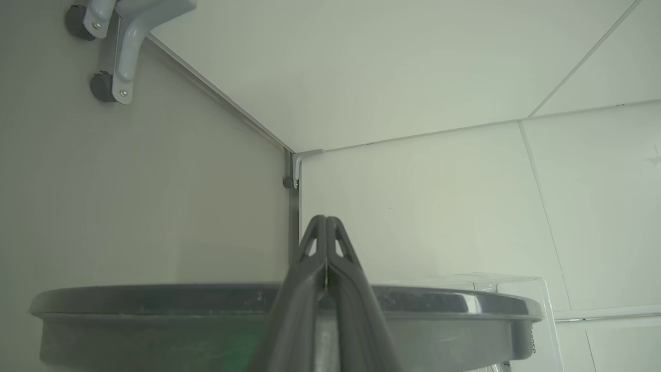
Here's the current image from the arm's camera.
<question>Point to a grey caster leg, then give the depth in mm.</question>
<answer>column 122, row 46, 508 mm</answer>
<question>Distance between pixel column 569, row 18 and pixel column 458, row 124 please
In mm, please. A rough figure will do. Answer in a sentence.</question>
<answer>The distance of pixel column 569, row 18 from pixel column 458, row 124 is about 440 mm.</answer>
